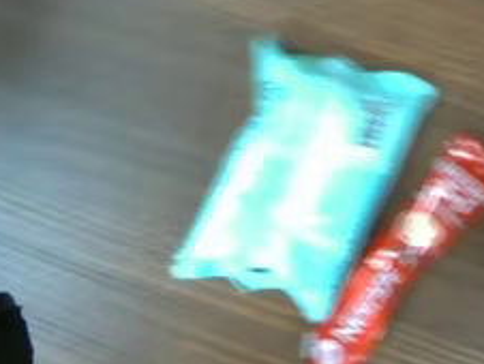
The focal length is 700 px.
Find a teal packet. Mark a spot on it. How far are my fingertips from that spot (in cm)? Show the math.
Where the fingertips would meet: at (325, 331), depth ~ 9.5 cm
Teal packet: at (324, 138), depth ~ 31.9 cm
Ahead = object depth - fingertip depth = 31.9 - 9.5 = 22.4 cm
Right of the fingertips ~ -0.3 cm
Down from the fingertips ~ -0.9 cm
Distance = sqrt(ahead**2 + right**2 + down**2) = sqrt(22.4**2 + (-0.3)**2 + (-0.9)**2) = 22.4 cm
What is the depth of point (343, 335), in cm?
36.0
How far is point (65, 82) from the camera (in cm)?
34.8
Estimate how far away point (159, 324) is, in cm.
37.4
